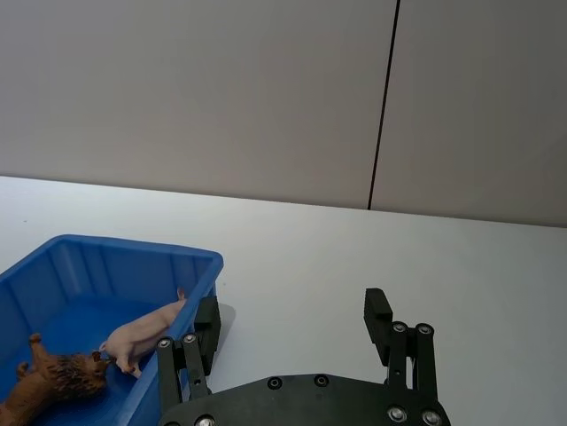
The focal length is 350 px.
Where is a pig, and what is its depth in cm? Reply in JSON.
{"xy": [135, 339], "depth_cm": 28.8}
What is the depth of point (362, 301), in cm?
38.1
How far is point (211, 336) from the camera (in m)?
0.15
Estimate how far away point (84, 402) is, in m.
0.27
